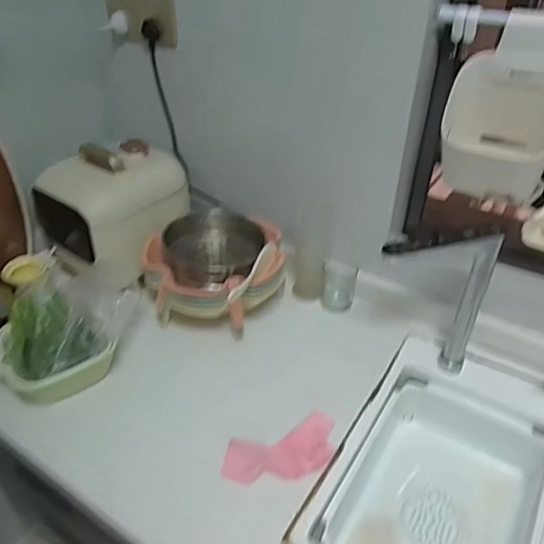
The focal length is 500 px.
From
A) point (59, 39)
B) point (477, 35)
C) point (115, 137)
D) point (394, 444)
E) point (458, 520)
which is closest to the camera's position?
point (477, 35)

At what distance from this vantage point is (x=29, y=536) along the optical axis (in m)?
1.421

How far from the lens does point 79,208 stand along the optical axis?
2.945 feet

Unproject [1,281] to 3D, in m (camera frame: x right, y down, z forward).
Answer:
(-0.529, 0.019, 0.947)

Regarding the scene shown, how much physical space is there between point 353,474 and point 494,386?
1.022 feet

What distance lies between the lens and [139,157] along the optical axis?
0.943 m

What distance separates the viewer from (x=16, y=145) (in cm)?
94.1

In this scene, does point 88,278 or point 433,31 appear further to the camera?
point 88,278

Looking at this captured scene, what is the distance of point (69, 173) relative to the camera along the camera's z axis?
0.920 m

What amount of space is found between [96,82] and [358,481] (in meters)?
0.954

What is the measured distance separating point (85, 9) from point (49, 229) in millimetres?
456

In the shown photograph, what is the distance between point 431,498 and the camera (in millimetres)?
810

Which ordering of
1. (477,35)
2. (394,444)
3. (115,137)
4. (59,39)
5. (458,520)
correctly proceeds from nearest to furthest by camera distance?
(477,35)
(458,520)
(394,444)
(59,39)
(115,137)

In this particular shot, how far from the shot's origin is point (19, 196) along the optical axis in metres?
0.988

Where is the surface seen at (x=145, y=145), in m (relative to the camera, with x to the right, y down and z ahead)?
(-0.255, -0.252, 0.988)

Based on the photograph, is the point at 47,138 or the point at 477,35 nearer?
the point at 477,35

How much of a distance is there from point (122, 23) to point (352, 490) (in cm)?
91.3

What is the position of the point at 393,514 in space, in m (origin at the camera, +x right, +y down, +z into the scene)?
(0.190, 0.382, 0.782)

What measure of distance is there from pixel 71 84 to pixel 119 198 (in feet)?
0.996

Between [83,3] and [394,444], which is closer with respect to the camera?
[394,444]

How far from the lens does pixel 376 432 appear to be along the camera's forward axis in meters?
0.789

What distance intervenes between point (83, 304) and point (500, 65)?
71.9 centimetres

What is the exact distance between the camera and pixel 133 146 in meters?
0.966
